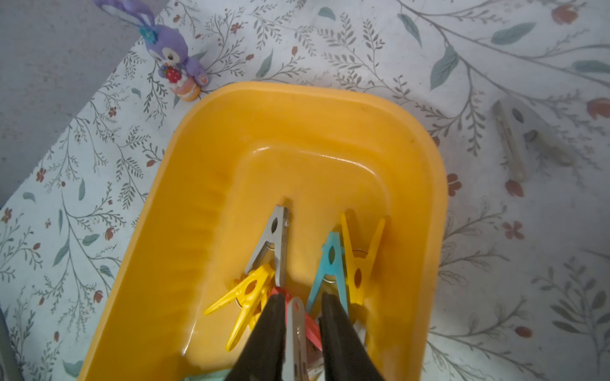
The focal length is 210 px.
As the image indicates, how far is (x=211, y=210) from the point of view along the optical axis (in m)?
0.177

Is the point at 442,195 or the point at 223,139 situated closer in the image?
the point at 442,195

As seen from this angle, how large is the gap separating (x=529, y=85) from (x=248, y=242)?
241 mm

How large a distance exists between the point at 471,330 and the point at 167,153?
0.722ft

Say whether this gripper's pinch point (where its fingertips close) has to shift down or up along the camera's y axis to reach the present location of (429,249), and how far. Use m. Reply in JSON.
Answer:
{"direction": "up", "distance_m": 0.025}

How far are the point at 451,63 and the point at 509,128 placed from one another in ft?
0.223

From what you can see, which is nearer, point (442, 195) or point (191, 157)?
point (442, 195)

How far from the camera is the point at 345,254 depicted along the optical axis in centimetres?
15.0

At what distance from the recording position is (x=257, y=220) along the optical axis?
18.1 cm

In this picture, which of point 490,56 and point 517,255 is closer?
point 517,255

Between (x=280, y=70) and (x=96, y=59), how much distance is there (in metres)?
0.320

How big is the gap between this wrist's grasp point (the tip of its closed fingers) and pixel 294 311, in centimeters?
5.0

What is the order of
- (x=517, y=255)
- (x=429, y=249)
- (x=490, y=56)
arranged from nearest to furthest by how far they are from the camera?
(x=429, y=249), (x=517, y=255), (x=490, y=56)

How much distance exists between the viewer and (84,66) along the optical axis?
320 millimetres

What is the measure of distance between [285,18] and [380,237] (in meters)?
0.228

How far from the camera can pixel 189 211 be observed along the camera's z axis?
0.521 ft

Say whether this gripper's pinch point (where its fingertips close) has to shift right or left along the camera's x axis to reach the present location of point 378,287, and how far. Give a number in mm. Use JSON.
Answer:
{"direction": "right", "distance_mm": 52}

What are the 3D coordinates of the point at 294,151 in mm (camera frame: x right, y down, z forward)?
(-7, -29, 185)

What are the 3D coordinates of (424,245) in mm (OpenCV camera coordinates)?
(56, 25, 97)

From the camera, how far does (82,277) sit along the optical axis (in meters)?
0.222

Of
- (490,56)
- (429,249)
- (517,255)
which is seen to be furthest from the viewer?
(490,56)

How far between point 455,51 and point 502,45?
3.2 cm

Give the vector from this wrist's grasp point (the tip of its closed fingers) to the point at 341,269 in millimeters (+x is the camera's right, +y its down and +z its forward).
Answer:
(26, 2, 51)

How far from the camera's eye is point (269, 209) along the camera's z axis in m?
0.180

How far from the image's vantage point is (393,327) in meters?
0.119

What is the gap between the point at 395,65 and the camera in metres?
0.186

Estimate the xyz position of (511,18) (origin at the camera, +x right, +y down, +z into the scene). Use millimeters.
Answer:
(167, -125, 169)
